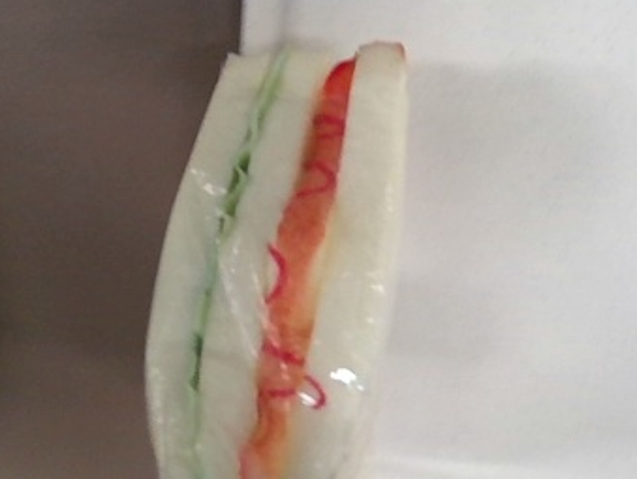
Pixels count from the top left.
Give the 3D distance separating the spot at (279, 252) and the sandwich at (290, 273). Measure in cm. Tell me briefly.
Straight line: 0.5 cm.
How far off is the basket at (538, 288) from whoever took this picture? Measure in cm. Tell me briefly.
The camera can't see the basket from here.
